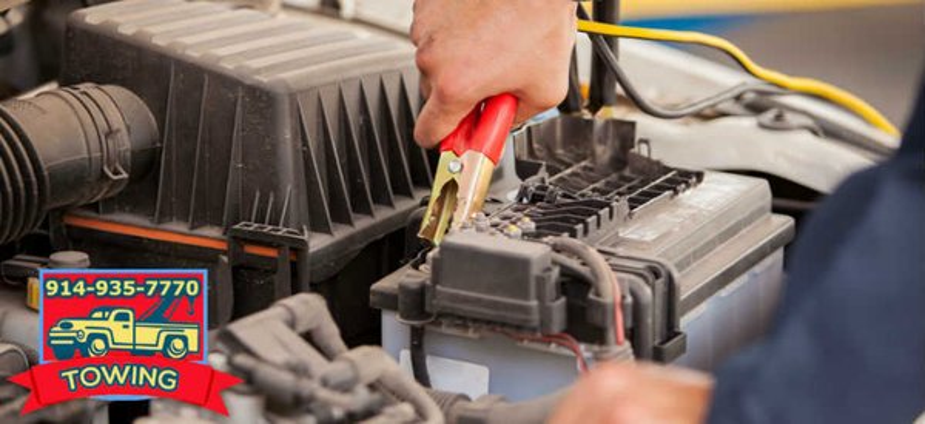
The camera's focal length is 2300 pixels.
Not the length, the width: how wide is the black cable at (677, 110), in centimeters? The black cable at (677, 110): about 0.7 centimeters.
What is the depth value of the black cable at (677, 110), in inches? 63.9 inches from the camera.
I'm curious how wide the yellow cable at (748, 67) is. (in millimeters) I'd say 8 millimeters.
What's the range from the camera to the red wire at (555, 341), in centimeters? About 122.7 centimeters.
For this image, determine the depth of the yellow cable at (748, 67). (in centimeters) 167.1 centimeters, roughly.
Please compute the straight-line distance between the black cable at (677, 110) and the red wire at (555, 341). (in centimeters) That's roughly 43.3 centimeters.
